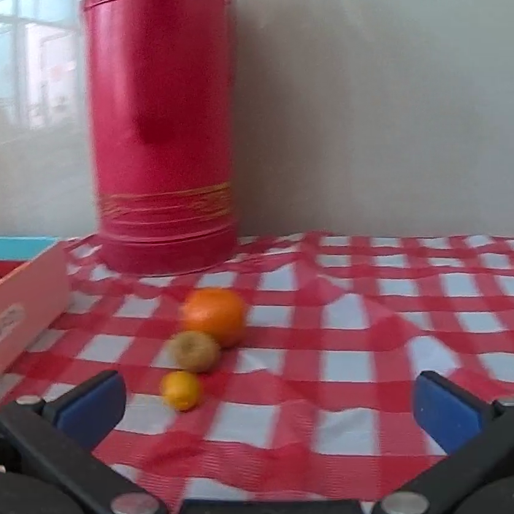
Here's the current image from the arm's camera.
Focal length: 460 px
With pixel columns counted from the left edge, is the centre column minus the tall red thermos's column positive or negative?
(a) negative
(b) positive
b
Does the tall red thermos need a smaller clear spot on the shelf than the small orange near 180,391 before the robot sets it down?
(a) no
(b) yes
a
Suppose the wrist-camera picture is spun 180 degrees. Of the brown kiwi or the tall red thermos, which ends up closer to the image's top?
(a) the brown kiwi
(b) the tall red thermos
a
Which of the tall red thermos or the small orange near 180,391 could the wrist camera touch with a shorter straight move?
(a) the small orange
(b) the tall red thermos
a
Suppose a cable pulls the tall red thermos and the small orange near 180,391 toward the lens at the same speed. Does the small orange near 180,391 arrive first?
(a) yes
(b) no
a
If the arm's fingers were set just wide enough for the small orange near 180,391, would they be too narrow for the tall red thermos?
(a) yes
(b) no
a
